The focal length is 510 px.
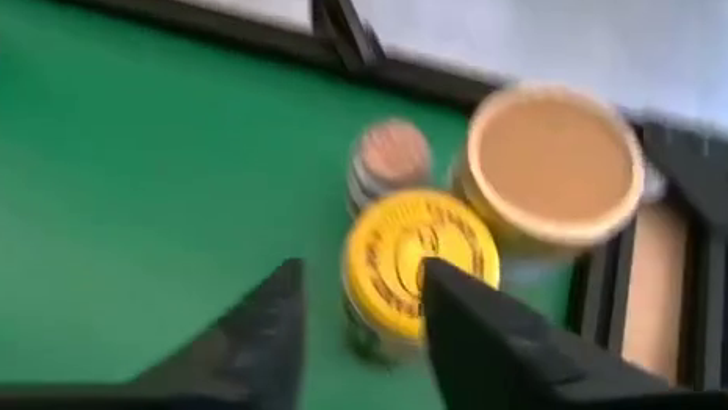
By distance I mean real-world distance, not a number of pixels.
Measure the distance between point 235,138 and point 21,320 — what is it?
15.5 cm

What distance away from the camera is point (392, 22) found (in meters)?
1.38

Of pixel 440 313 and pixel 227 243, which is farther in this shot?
pixel 227 243

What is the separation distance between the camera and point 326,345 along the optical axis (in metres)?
0.26

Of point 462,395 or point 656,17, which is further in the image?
point 656,17

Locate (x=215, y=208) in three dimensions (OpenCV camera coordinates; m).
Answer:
(-0.087, 0.002, 0.288)

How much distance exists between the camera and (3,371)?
24.5 centimetres

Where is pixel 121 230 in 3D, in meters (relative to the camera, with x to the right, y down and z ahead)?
(-0.139, 0.015, 0.278)

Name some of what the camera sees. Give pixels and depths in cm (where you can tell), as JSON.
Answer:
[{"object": "yellow-lidded jar", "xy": [417, 263]}, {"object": "smaller brownish-topped jar", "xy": [390, 155], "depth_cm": 23.7}, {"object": "flat tan lid", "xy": [553, 166], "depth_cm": 18.5}]

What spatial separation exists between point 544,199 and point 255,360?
141mm

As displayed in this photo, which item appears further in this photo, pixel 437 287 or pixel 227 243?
pixel 227 243

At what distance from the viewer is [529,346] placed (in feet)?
0.23

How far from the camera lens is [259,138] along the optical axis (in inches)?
12.14

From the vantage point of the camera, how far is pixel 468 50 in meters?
1.35

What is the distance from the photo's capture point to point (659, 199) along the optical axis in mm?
295

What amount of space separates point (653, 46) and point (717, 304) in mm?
1341

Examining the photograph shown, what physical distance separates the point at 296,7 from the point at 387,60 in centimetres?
118.3

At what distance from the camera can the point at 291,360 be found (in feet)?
0.27
